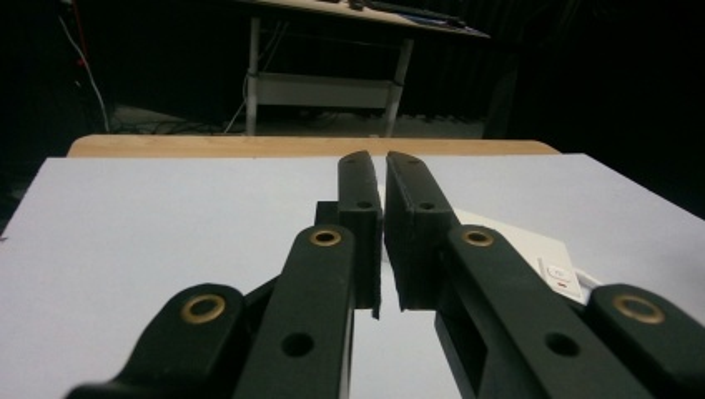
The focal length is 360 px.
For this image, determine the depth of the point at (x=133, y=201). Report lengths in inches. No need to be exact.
13 in

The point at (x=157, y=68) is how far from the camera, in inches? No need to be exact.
70 in

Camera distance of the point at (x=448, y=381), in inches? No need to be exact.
9 in

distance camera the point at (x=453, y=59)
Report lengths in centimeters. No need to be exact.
253 cm

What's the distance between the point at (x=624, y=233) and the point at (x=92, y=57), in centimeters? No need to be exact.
219 cm

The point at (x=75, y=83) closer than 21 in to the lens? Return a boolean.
false

